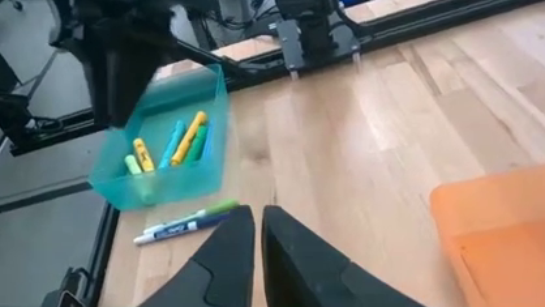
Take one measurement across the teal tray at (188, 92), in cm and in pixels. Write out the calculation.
Physical size: about 19.5 cm
Edges: (102, 151), (225, 127)
Size in pixels = sqrt((225 - 102)^2 + (151 - 127)^2) = 125 px
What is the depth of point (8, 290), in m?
1.85
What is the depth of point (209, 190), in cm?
59.4
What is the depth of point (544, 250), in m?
0.39
